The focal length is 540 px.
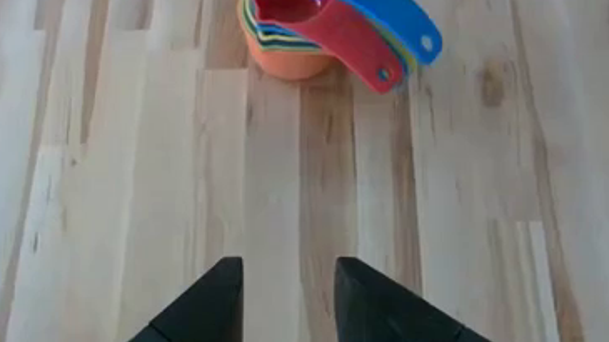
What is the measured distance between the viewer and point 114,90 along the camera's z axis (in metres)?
0.464

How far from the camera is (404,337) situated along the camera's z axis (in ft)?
0.242

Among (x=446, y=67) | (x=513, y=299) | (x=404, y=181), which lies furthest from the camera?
(x=446, y=67)

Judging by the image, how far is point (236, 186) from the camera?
429 mm

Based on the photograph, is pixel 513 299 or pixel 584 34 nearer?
pixel 513 299

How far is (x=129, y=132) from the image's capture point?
448 millimetres

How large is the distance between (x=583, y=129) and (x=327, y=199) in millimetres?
204

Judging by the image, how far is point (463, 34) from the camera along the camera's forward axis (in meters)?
0.476

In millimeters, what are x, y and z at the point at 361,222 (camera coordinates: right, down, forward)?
(42, 39, 417)

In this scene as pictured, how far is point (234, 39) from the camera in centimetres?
48.0

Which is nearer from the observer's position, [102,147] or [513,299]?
[513,299]

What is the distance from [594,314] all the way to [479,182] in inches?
4.65

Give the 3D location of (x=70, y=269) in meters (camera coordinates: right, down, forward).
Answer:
(-0.184, 0.077, 0.406)

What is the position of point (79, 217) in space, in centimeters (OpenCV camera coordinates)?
(-18.3, 3.8, 42.1)

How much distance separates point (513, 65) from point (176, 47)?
11.24 inches

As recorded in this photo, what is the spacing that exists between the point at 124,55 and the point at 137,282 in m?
0.207

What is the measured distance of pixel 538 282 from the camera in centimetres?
39.9

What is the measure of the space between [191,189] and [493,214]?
23.1 cm

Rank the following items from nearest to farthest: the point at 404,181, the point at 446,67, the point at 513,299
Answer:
the point at 513,299
the point at 404,181
the point at 446,67

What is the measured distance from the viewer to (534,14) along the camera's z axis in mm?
482

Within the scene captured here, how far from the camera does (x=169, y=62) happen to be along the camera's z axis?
473 mm

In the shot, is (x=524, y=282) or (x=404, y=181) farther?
(x=404, y=181)

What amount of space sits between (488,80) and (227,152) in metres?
0.219
